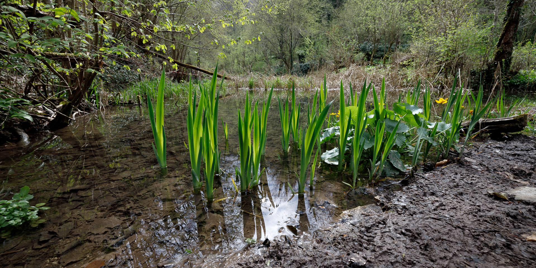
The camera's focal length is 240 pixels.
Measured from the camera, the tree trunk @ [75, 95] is 3.7 m away.
